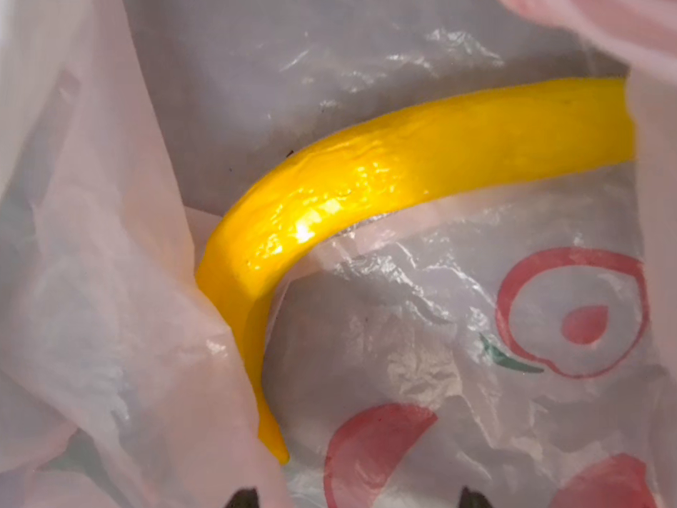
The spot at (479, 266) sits 16.9 centimetres from the camera.
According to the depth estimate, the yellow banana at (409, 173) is 14.4 centimetres from the camera.
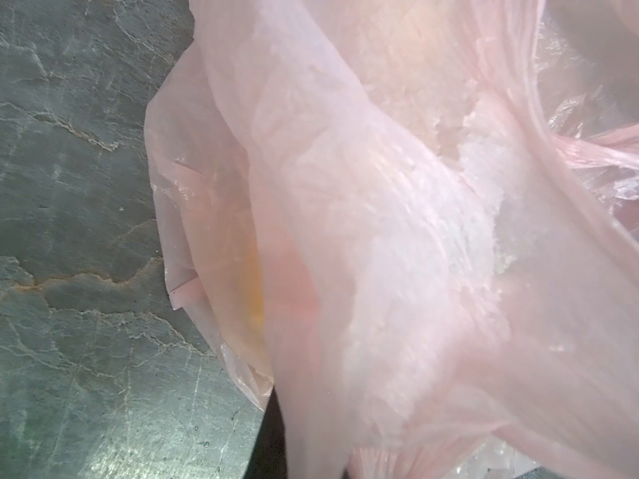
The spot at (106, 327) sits 14.9 centimetres from the camera.
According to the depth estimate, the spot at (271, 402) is 9.0 centimetres from the camera.
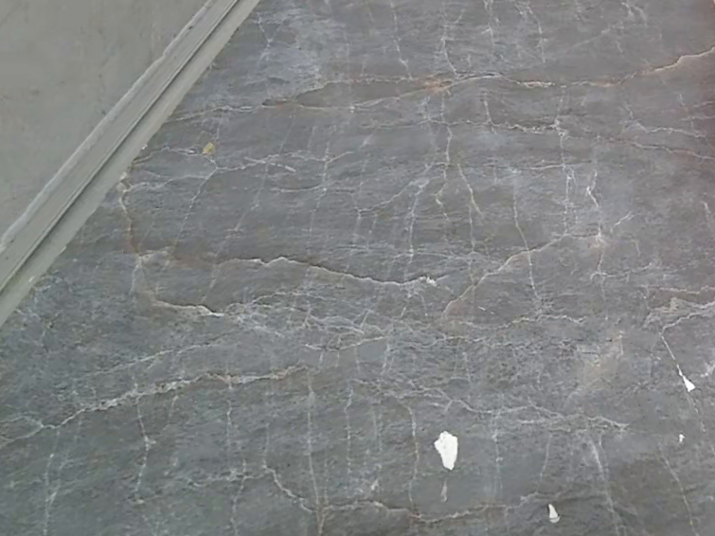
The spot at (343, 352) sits 20.5 centimetres from the camera.
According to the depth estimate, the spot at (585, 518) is 15.1 centimetres from the camera.
